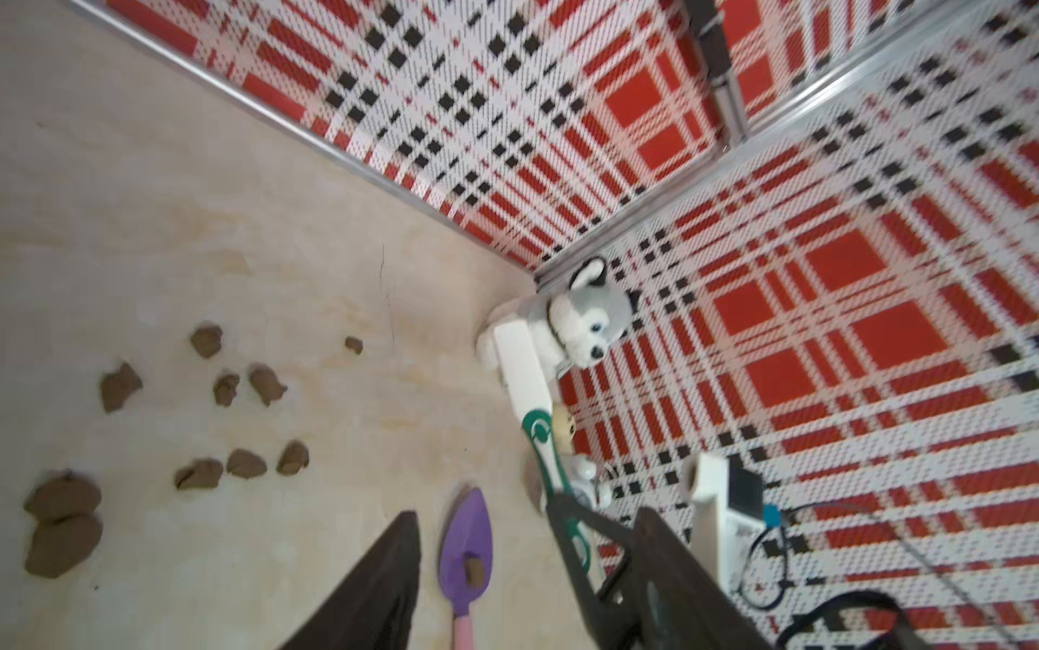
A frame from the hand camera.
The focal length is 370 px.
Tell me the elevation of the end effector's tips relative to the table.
284 millimeters
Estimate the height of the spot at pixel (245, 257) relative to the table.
0 millimeters
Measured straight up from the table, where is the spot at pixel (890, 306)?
481 millimeters
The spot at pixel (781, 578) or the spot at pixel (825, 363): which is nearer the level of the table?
The spot at pixel (781, 578)
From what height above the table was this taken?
353 millimeters
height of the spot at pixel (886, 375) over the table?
438 millimeters
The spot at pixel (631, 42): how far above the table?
367 millimeters
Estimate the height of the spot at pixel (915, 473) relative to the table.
409 millimeters
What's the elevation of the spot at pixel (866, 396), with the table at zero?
408 millimeters
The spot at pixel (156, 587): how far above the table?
0 millimeters
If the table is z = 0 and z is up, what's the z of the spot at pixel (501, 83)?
207 millimeters
